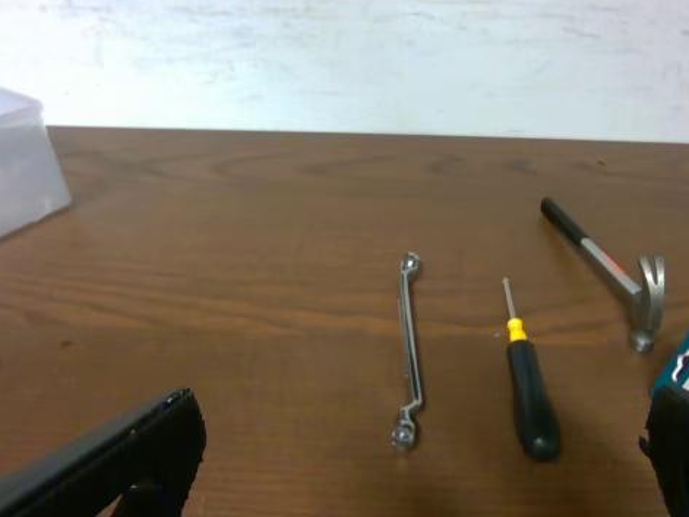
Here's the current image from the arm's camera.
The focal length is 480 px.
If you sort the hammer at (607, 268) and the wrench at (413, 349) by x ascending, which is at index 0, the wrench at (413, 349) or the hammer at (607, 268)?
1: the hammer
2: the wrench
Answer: 2
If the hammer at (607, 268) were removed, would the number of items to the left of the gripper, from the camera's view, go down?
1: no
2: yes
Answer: 1
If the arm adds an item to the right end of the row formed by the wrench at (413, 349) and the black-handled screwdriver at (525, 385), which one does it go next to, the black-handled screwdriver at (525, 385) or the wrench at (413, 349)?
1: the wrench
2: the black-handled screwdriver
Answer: 2
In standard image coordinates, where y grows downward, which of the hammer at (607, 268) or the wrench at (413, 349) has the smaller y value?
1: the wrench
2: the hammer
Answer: 2
